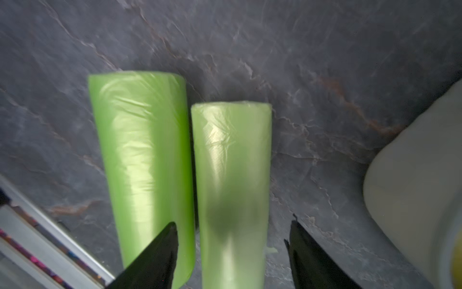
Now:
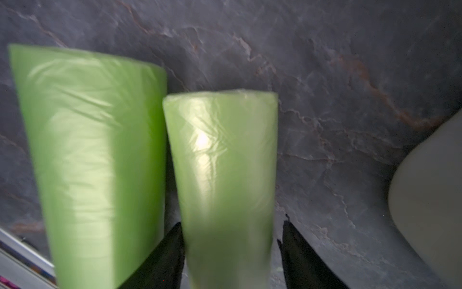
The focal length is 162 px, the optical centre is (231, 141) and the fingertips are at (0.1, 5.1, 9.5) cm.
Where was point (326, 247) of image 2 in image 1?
[315, 235]
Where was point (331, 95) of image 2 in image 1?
[314, 106]
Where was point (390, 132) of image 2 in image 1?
[363, 137]
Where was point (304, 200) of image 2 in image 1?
[294, 192]
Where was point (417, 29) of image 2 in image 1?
[377, 59]
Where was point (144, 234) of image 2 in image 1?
[176, 206]
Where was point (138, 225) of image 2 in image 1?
[172, 198]
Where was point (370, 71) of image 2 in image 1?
[344, 89]
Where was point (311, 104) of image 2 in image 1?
[299, 113]
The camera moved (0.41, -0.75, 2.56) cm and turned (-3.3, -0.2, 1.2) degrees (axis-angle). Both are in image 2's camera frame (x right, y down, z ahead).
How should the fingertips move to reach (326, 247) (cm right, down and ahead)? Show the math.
In image 1: (315, 235)
Lens distortion: small
Corrected for the turn = (315, 235) rotated by (3.3, 0.2, -1.2) degrees = (315, 221)
Shift in y = 221 - 247 = -26 px
Pixels from centre = 221 - 141 = 80 px
Depth = (focal length · move down - pixels from centre · move ahead) / shift = (162 · (-0.75) - 80 · 2.56) / (-26) = (-121.5 - 204.8) / (-26) = -326.3 / (-26) = 12.6 cm
Right of the camera ≈ 7.4 cm
Down from the camera ≈ 7.8 cm
Offset = (right, down, depth) - fingertips = (7.4, 7.8, 12.6) - (0.1, 5.1, 9.5) = (7.3, 2.7, 3.1) cm
Is that point where the fingertips would close? no
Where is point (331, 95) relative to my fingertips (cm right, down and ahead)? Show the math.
In image 1: (314, 106)
Lens distortion: small
Corrected for the turn = (314, 106) rotated by (3.3, 0.2, -1.2) degrees = (315, 94)
Shift in x = 315 - 331 = -16 px
Pixels from centre = 315 - 231 = 84 px
Depth = (focal length · move right - pixels from centre · move ahead) / shift = (162 · 0.41 - 84 · 2.56) / (-16) = (66.42 - 215.04) / (-16) = -148.62 / (-16) = 9.3 cm
Right of the camera ≈ 5.7 cm
Down from the camera ≈ -2.5 cm
Offset = (right, down, depth) - fingertips = (5.7, -2.5, 9.3) - (0.1, 5.1, 9.5) = (5.6, -7.6, -0.2) cm
Is that point where the fingertips would close? no
